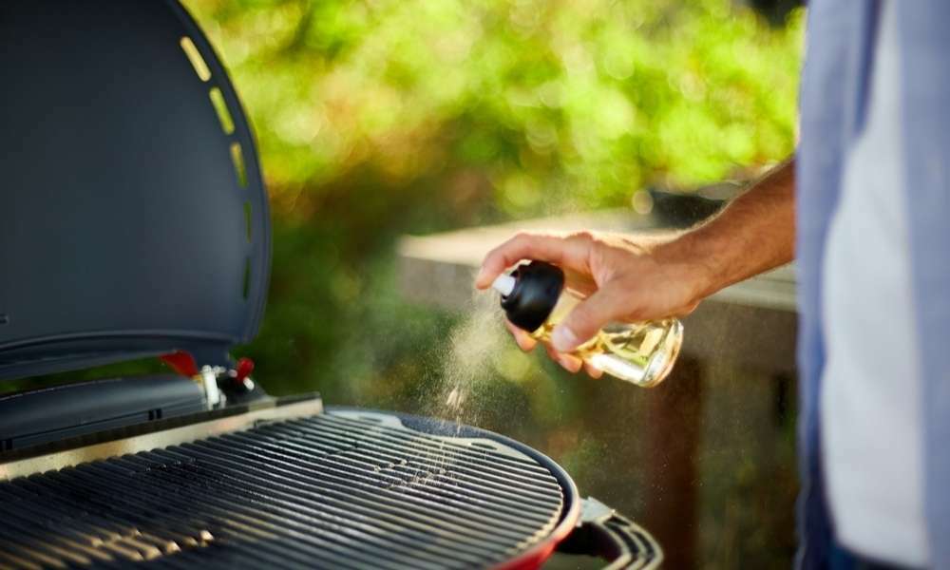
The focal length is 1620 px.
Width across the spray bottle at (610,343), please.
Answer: approx. 45 millimeters
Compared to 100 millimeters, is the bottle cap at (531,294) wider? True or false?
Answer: false
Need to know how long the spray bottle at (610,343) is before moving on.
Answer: approx. 148 millimeters
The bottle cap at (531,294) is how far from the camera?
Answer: approx. 1126 millimeters
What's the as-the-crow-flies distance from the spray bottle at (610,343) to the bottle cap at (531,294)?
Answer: approx. 145 millimeters
